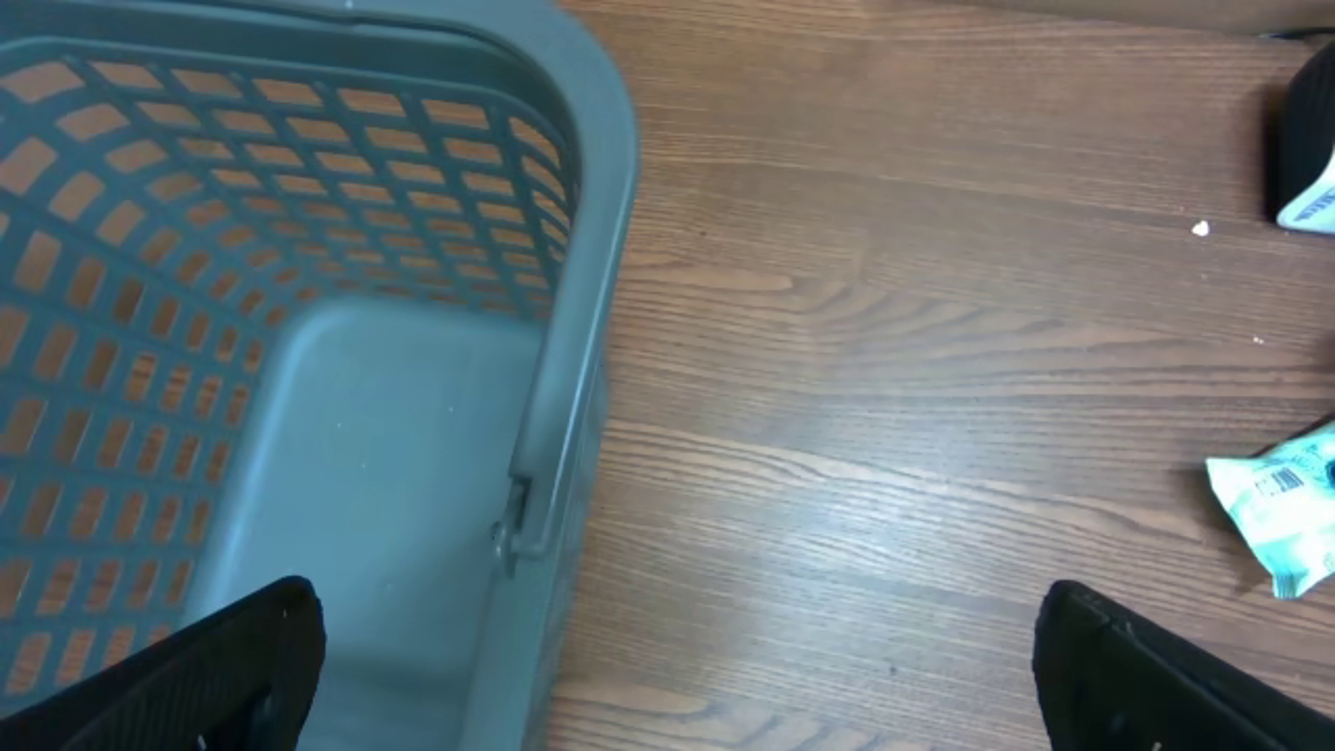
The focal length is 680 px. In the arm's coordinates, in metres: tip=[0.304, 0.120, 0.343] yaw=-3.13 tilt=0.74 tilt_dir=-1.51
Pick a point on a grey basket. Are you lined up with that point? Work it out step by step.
Grey basket: pixel (318, 180)
Going straight down, the gripper lands at: (692, 582)
Offset right in the picture ~ -0.177 m
Offset up in the picture ~ 0.185 m
Picture right, in the arm's axes = (cos(yaw), sin(yaw)) = (cos(-3.13), sin(-3.13)) = (-1.000, -0.012)
Picture up, in the arm's axes = (-sin(yaw), cos(yaw)) = (0.012, -1.000)
Move = offset right * picture right + offset up * picture up = -0.177 * (-1.000, -0.012) + 0.185 * (0.012, -1.000) = (0.179, -0.183) m
Target = tip + move = (0.304, 0.120) + (0.179, -0.183) = (0.483, -0.063) m
Distance to move = sqrt(0.179**2 + (-0.183)**2) = 0.256 m
Lined up (within 0.02 m)? 0.256 >= 0.02, so no
